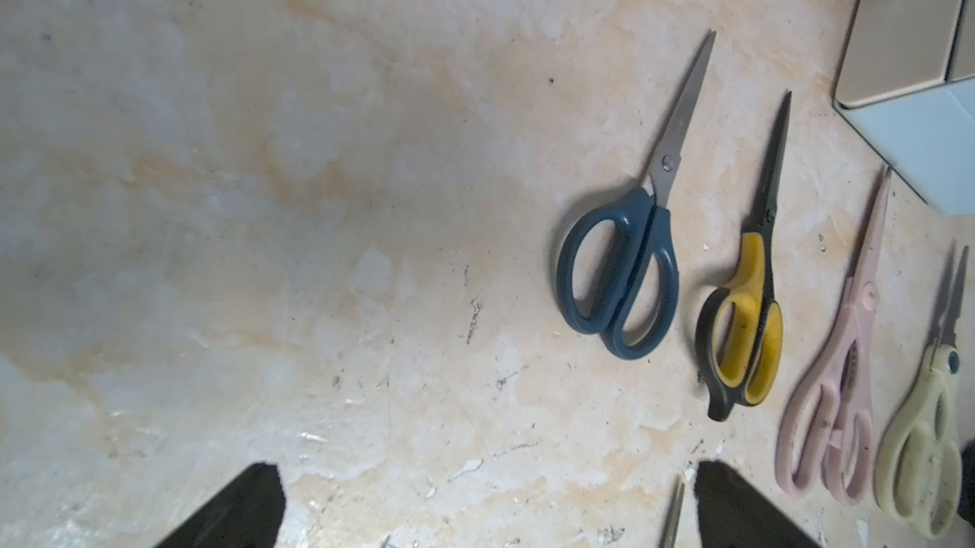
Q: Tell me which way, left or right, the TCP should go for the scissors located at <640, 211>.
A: right
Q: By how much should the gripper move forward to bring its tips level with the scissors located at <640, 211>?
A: 12.1 centimetres
